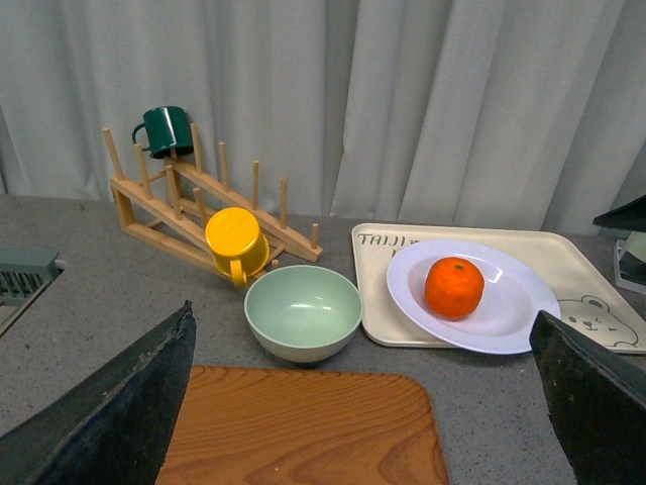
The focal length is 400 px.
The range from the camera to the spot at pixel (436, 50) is 599 millimeters.
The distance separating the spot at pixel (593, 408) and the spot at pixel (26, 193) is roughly 934 millimeters.
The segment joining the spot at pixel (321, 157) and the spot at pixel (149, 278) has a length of 337 millimeters.
